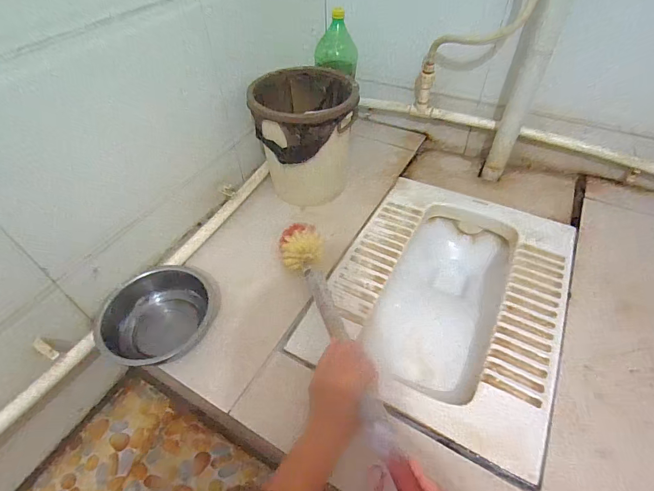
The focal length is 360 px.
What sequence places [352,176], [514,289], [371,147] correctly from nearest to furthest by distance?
[514,289] → [352,176] → [371,147]

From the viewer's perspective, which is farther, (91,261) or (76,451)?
(76,451)

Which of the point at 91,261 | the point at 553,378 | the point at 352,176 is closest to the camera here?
the point at 553,378

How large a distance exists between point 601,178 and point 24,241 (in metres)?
1.18

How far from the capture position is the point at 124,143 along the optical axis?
0.63 metres

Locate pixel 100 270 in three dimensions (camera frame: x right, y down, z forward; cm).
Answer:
(-40.2, 4.4, 63.3)

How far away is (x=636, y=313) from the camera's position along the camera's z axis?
59.7 centimetres

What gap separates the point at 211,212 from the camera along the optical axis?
80.2cm

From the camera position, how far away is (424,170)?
0.97 meters

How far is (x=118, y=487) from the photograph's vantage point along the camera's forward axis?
0.65 metres

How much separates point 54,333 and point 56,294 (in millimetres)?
69

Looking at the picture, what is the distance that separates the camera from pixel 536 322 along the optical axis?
0.63m

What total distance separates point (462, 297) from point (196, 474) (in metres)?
0.65

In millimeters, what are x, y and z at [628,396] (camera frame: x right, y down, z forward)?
(454, 227, 538)

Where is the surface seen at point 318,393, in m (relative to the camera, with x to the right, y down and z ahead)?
(-0.011, 0.192, 0.463)

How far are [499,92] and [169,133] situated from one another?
0.78 meters

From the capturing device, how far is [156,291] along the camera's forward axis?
648 millimetres

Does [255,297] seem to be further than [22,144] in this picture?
Yes

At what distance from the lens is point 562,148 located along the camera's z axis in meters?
0.89

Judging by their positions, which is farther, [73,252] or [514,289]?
[514,289]

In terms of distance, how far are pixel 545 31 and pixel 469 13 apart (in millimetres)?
211

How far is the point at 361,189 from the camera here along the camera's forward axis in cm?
88.0

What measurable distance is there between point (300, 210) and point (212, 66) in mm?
343
